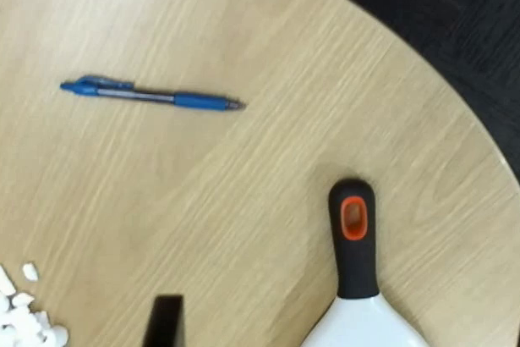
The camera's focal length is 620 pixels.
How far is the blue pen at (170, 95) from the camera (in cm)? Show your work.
True size ≈ 13.8 cm
Edges: (63, 82), (244, 104)
Apparent size = √((244 - 63)² + (104 - 82)²) = 182 px
Depth = focal length · true size / apparent size = 620 · 13.8 / 182 = 47.0 cm
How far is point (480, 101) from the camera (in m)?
1.131
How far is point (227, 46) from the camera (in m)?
0.455
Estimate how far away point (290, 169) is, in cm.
50.3
